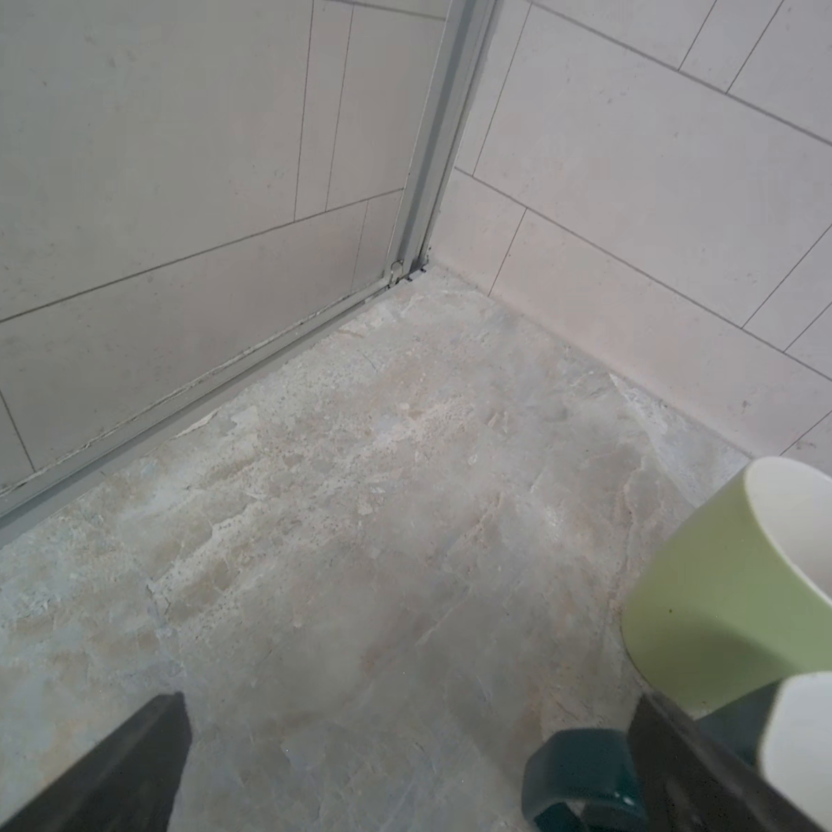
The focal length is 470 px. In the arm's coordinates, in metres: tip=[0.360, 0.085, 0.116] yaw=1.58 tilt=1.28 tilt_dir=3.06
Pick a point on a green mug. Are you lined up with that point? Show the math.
Green mug: at (784, 586)
Going straight down, the gripper lands at: (324, 817)
Error right in the picture: about 0.143 m
Error up in the picture: about 0.055 m
Picture right, in the arm's axes = (cos(yaw), sin(yaw)) = (cos(1.58), sin(1.58)) = (-0.009, 1.000)
Picture up, in the arm's axes = (-sin(yaw), cos(yaw)) = (-1.000, -0.009)
Move = error right * picture right + error up * picture up = 0.143 * (-0.009, 1.000) + 0.055 * (-1.000, -0.009) = (-0.056, 0.143) m
Goal = tip + move = (0.360, 0.085) + (-0.056, 0.143) = (0.304, 0.228) m
Length of the move = sqrt((-0.056)^2 + 0.143^2) = 0.154 m
Lined up (within 0.02 m)? 0.154 >= 0.02, so no
